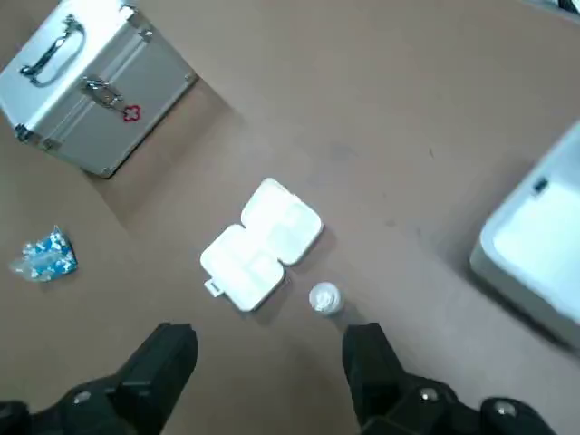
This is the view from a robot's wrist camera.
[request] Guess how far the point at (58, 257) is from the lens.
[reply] 22.8 inches
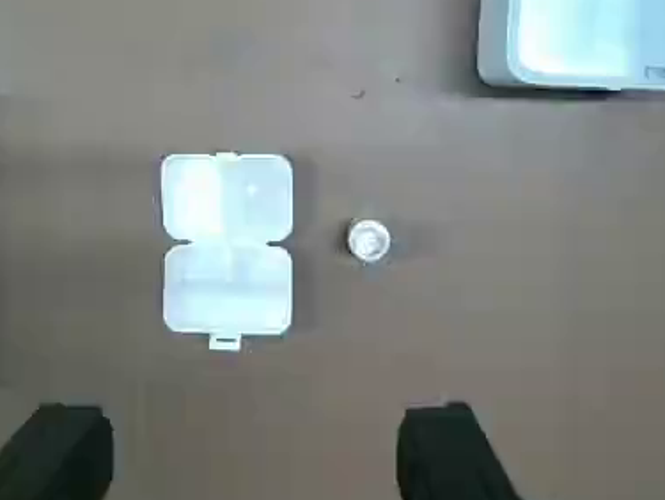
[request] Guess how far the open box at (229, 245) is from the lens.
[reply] 23.0 inches
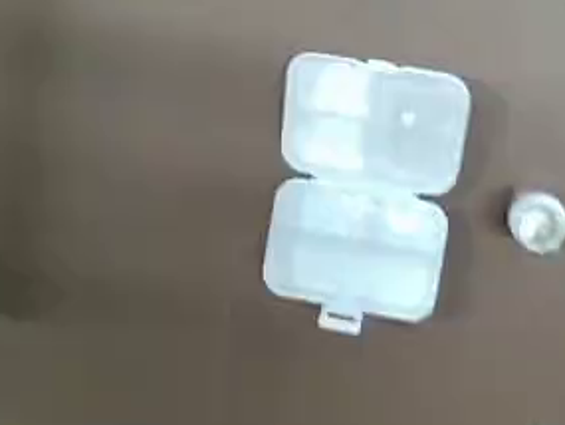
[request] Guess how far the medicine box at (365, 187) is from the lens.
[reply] 18.6 inches
